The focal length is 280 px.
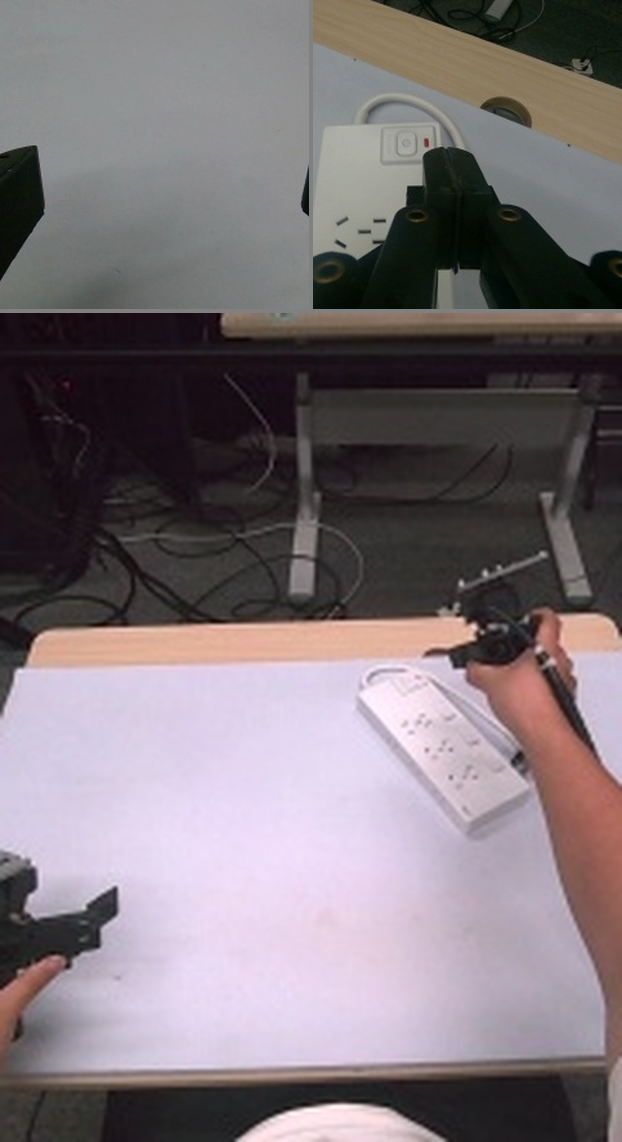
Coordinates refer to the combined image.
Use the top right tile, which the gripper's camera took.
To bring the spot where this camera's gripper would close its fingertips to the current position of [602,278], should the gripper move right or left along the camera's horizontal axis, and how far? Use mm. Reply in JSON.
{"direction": "right", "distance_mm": 37}

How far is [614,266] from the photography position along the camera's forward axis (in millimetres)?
64

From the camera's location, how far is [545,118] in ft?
0.890

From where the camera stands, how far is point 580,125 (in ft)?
0.895

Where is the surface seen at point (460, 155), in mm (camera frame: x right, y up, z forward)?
(-3, 0, 103)

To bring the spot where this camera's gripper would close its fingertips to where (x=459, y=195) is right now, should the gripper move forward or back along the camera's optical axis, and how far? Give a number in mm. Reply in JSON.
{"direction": "back", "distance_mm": 35}

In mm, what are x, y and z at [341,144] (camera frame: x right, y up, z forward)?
(-88, 7, 184)

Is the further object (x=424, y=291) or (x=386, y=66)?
(x=386, y=66)

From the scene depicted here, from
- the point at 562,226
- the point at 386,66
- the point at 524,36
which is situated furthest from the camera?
the point at 524,36

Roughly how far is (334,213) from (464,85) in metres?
0.172

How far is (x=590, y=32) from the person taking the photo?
3.959 ft

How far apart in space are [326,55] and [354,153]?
12.5 cm

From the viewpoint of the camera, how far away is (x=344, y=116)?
0.221 m

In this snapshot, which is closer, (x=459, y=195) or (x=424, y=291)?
(x=424, y=291)

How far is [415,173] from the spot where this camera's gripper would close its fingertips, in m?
0.075

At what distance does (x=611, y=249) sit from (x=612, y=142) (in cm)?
10.4

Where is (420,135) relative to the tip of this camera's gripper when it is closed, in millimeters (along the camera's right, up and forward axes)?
(-23, 20, 82)

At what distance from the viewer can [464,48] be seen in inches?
11.69

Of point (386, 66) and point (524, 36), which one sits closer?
point (386, 66)

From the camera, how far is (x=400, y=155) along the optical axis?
18.6 centimetres

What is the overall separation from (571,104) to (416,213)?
24.3 cm

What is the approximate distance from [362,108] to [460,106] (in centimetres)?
8.1

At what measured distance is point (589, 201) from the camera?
0.216 metres

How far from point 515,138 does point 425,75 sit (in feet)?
0.370

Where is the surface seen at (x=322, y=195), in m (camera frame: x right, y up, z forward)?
(-0.093, -0.026, 0.168)

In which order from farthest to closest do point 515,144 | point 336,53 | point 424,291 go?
point 336,53 → point 515,144 → point 424,291

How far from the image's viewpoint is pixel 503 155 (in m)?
0.223
